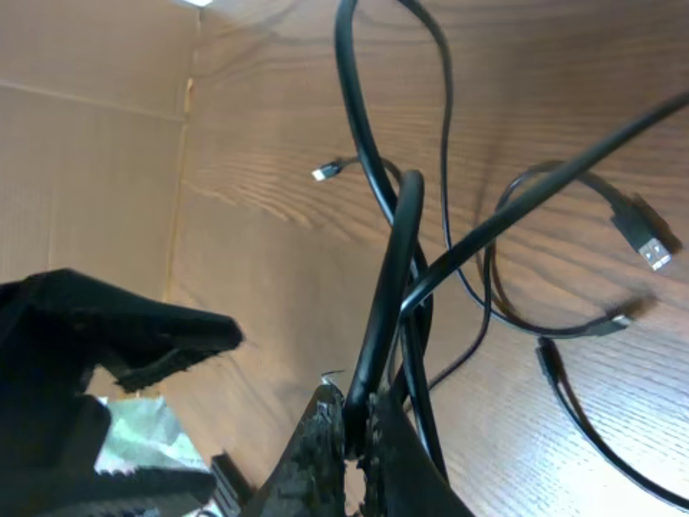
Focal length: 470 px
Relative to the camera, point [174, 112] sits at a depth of 91.4 centimetres.
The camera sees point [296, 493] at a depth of 6.1 centimetres.
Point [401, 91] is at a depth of 43.7 centimetres.
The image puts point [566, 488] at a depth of 30.1 centimetres.
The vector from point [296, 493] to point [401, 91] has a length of 42.5 centimetres.
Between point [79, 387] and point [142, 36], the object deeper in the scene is point [142, 36].
